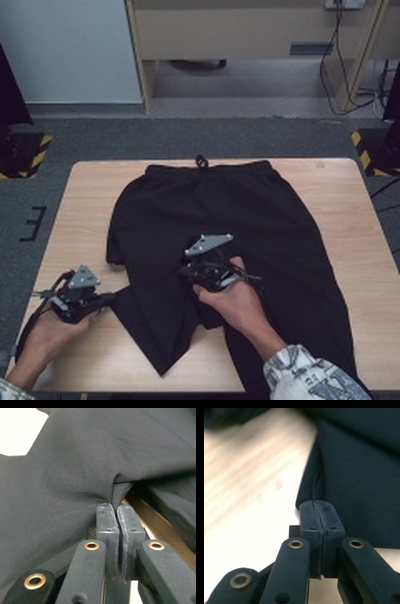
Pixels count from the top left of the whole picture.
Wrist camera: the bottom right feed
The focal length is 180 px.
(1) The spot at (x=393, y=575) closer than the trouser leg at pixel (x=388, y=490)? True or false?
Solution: true
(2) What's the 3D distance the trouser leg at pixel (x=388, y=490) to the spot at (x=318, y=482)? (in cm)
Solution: 4.8
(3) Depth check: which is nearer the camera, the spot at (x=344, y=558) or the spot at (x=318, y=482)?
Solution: spot at (x=344, y=558)
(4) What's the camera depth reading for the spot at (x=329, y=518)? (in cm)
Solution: 8.7
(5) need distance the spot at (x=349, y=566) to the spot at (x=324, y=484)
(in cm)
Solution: 7.1
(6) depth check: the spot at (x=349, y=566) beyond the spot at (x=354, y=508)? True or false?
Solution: false
